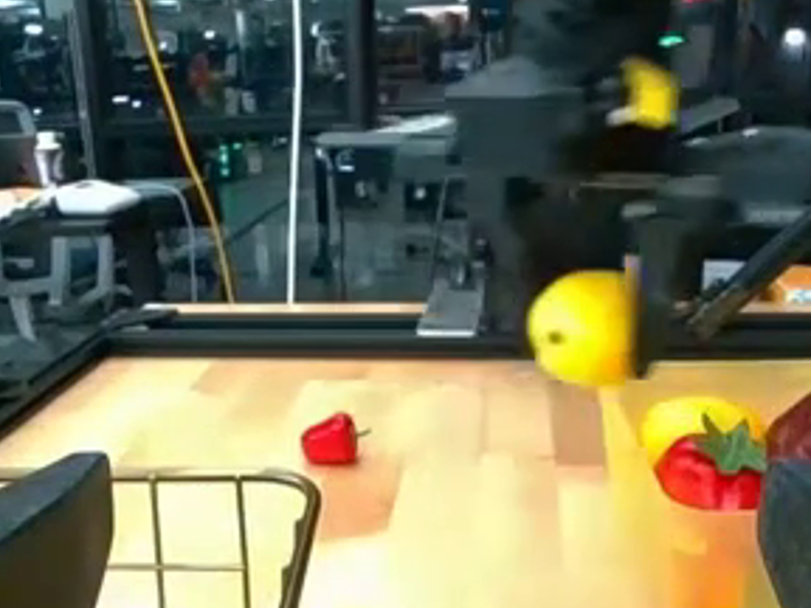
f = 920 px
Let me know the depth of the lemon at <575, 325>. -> 14.4in
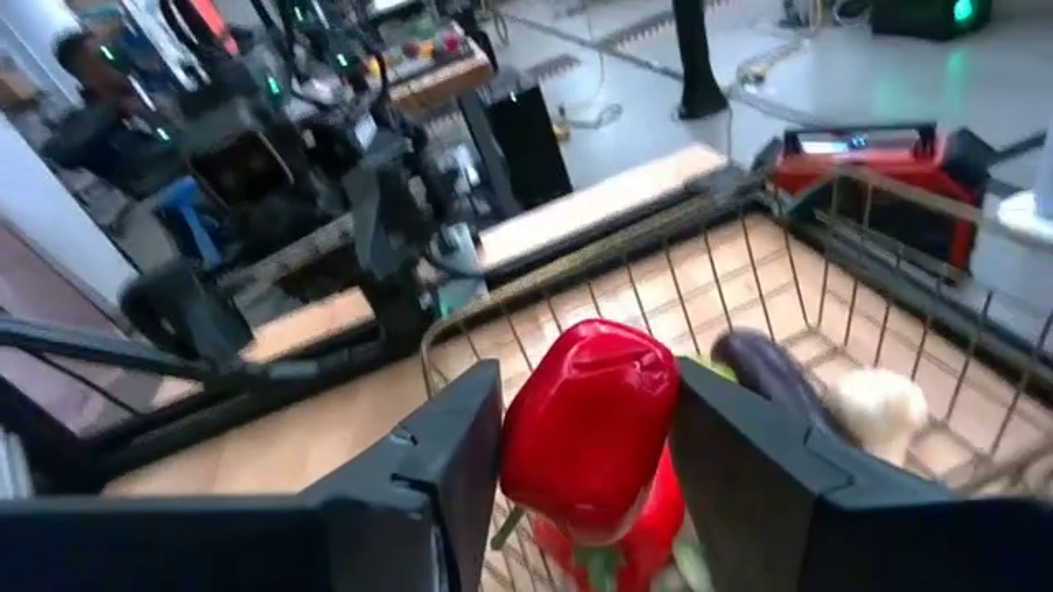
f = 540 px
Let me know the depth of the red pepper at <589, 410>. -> 3.7in
